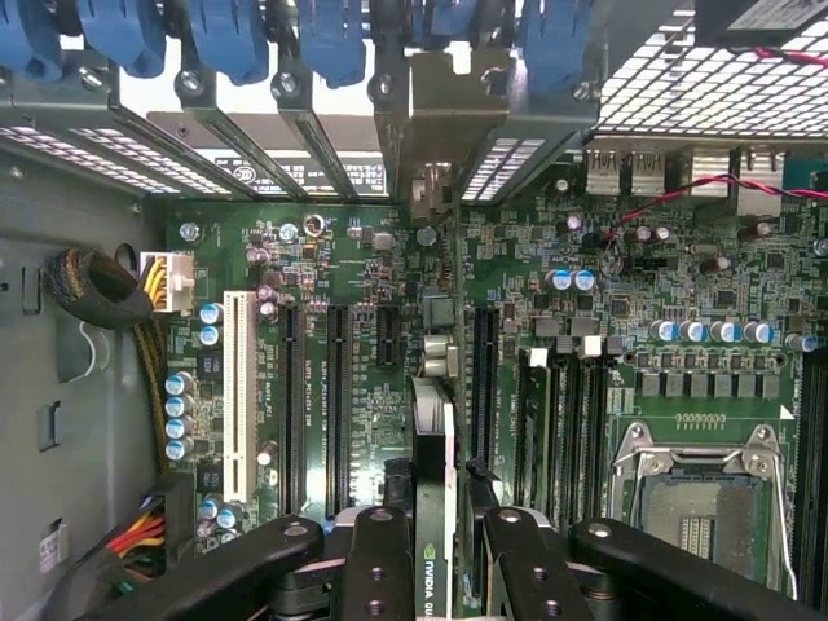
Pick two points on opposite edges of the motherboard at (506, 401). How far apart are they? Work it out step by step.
Real size ≈ 27.1 cm
Edges: (168, 401), (800, 401)
Size in the image = 800 − 168 = 632 px
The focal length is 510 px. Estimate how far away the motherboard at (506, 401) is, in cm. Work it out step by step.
Distance from the camera = focal length × real size ÷ size in the image = 510 × 27.1 ÷ 632 = 21.9 cm
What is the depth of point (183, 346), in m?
0.216
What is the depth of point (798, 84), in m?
0.134
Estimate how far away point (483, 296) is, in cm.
21.8
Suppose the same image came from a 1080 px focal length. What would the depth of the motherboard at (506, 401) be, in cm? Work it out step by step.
Distance from the camera = focal length × real size ÷ size in the image = 1080 × 27.1 ÷ 632 = 46.3 cm
